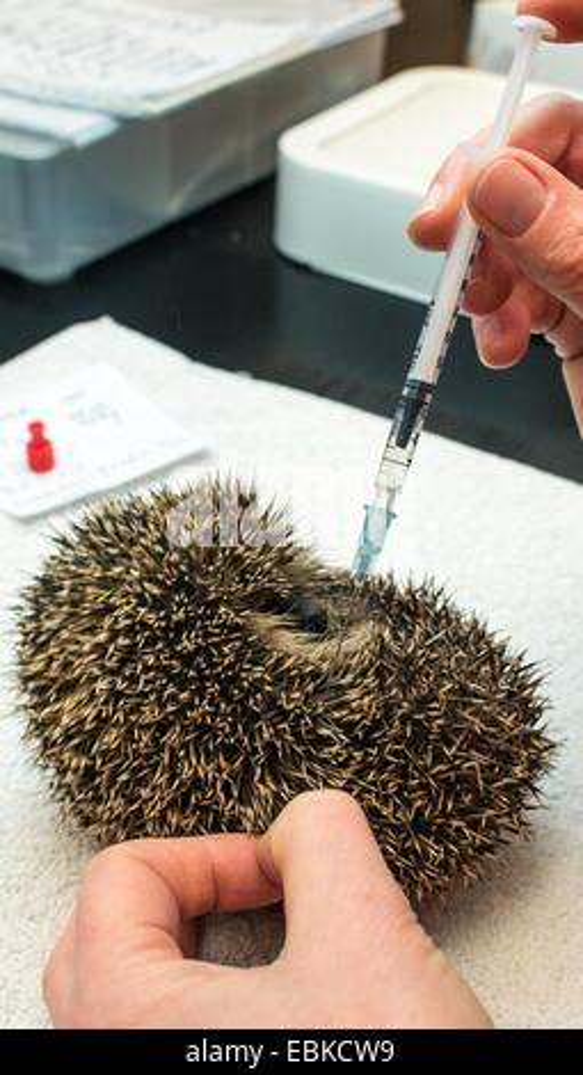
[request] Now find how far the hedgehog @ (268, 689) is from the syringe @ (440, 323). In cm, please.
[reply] 11.1 centimetres
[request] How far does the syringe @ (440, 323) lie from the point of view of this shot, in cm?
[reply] 47.6 centimetres
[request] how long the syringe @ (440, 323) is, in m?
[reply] 0.150 metres
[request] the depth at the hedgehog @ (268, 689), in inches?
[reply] 16.8 inches
